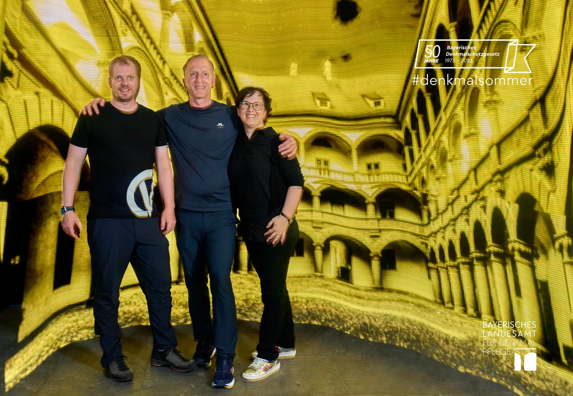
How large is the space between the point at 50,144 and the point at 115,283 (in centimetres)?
130

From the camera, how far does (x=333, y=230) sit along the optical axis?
334 centimetres

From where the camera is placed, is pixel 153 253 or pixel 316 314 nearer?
pixel 153 253

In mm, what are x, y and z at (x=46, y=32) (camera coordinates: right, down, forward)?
(-1564, -1077, 2906)

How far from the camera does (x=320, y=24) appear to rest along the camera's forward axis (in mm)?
3146

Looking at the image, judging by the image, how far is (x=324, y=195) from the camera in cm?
332

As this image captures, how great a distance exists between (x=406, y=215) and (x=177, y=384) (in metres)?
1.82

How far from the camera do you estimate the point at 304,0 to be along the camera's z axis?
3.15 metres

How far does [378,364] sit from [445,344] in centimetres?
47

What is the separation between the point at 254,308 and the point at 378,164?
4.65 ft

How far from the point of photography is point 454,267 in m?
2.88

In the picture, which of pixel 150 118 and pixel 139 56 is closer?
pixel 150 118

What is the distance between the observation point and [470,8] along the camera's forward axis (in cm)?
269

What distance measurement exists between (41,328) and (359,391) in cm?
208

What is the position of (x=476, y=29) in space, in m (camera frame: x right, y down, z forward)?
(1.13, -1.01, 2.67)

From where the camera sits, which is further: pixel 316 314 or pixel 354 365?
pixel 316 314

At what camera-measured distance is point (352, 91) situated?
3.15 metres

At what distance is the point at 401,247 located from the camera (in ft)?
10.3

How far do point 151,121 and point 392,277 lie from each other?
6.43 feet

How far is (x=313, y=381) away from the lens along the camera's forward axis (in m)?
2.39

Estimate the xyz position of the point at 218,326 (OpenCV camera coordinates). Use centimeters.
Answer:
(-35, 67, 231)
